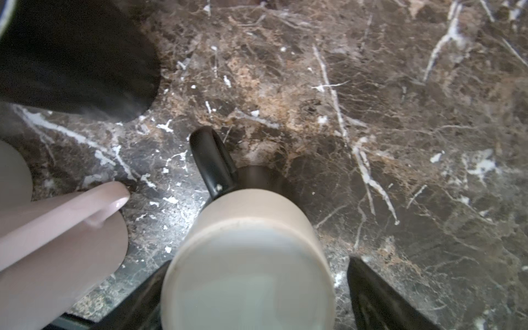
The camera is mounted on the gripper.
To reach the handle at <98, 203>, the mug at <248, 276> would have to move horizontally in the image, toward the left.
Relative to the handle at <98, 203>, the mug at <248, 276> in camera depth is closer.
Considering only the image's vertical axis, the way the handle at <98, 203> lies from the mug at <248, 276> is up.
